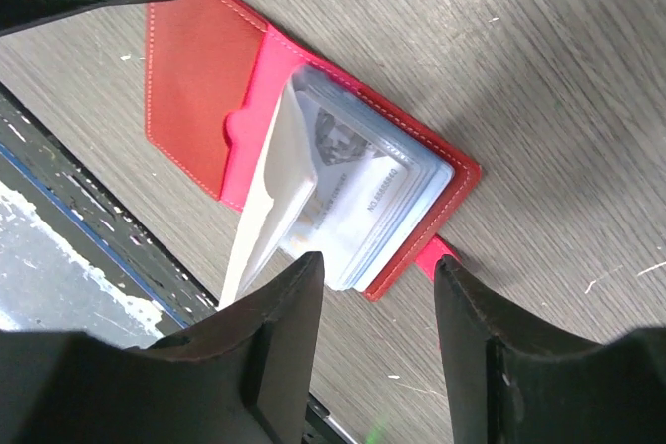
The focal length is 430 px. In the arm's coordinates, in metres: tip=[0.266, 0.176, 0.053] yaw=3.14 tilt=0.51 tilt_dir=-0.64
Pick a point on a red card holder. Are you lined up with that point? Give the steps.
Red card holder: pixel (223, 60)
Going straight down, the gripper lands at: (410, 213)
Gap right in the picture ~ -0.091 m
Gap up in the picture ~ 0.050 m
Picture right, in the arm's axes = (cos(yaw), sin(yaw)) = (cos(3.14), sin(3.14)) = (-1.000, 0.002)
Picture up, in the arm's axes = (-sin(yaw), cos(yaw)) = (-0.002, -1.000)
Move = gap right * picture right + gap up * picture up = -0.091 * (-1.000, 0.002) + 0.050 * (-0.002, -1.000) = (0.091, -0.050) m
Goal = tip + move = (0.266, 0.176) + (0.091, -0.050) = (0.357, 0.126) m
Length of the move = sqrt(0.091**2 + (-0.050)**2) = 0.104 m
Lined up (within 0.02 m)? 0.104 >= 0.02, so no
